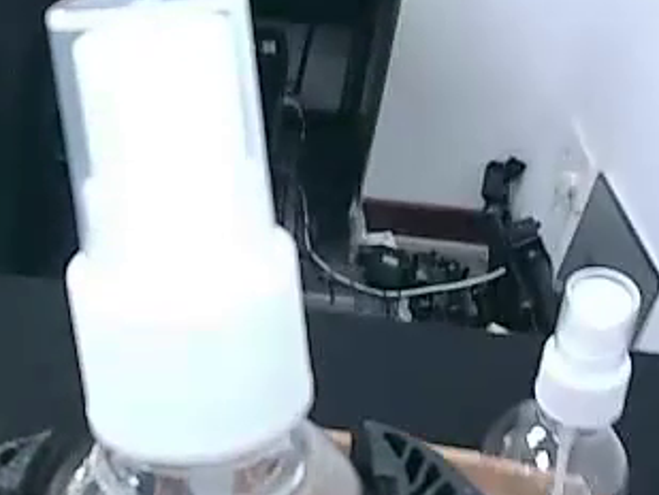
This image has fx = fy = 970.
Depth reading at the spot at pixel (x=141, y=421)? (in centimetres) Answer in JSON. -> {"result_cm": 10.4}
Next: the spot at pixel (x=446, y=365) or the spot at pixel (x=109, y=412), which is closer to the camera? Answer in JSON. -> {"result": "spot at pixel (x=109, y=412)"}
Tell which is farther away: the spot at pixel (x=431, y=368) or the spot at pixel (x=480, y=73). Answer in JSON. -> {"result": "spot at pixel (x=480, y=73)"}
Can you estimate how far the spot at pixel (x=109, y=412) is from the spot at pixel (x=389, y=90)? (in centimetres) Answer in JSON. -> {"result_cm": 150.6}
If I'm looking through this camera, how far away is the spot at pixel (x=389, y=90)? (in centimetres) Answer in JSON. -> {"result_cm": 158.2}
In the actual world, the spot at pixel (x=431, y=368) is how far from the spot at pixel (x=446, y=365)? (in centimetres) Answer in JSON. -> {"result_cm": 0.8}
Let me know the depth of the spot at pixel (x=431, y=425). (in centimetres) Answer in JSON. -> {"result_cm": 41.1}
